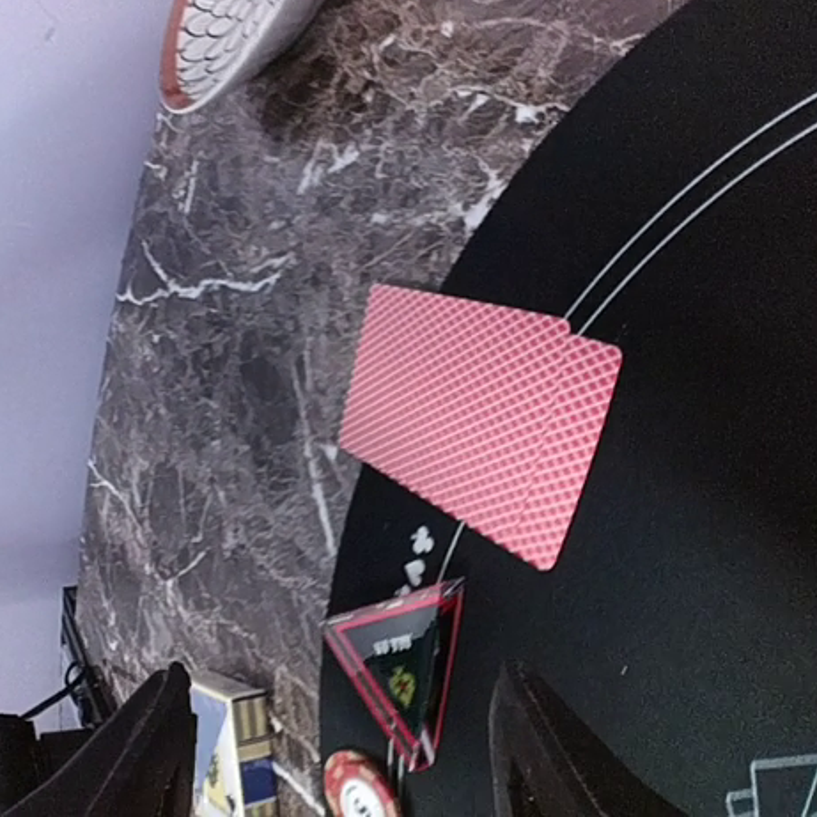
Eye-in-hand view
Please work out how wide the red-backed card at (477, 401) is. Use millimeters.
Best guess: 65 mm.
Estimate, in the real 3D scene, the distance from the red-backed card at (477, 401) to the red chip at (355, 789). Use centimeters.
I get 15.5 cm.
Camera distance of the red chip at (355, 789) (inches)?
Close to 7.8 in.
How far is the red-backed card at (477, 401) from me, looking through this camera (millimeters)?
179 mm from the camera.
